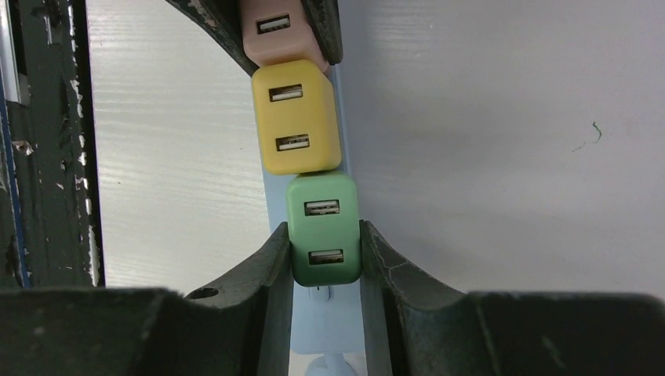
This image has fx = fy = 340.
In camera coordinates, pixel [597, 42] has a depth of 0.17 metres.
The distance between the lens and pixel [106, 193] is 0.24 metres.
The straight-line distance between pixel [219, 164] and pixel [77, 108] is 0.11 metres.
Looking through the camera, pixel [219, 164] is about 0.22 metres away.
